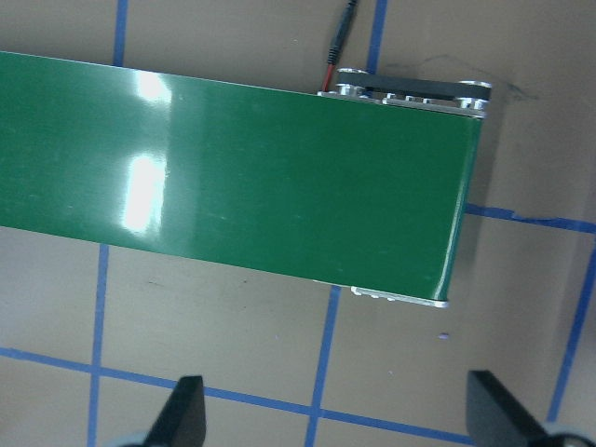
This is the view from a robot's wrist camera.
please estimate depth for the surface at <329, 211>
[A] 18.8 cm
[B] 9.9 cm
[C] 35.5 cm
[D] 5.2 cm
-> C
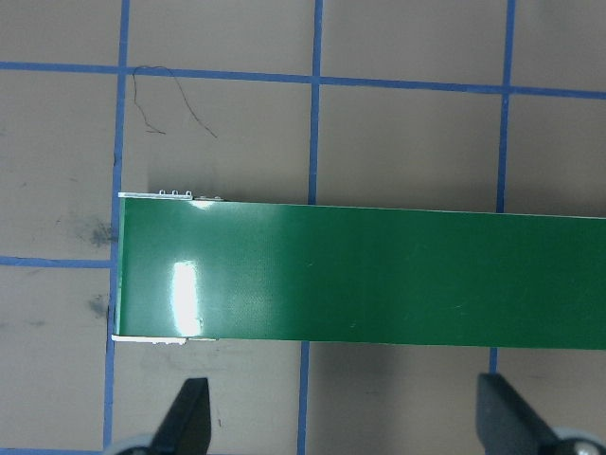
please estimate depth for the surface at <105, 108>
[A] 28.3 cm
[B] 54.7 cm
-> B
